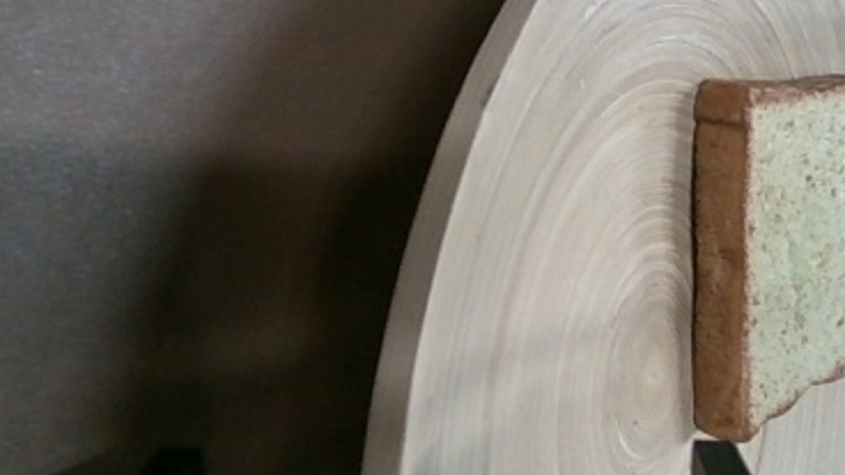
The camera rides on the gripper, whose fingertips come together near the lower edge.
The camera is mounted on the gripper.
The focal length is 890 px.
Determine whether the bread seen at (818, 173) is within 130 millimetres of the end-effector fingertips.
No
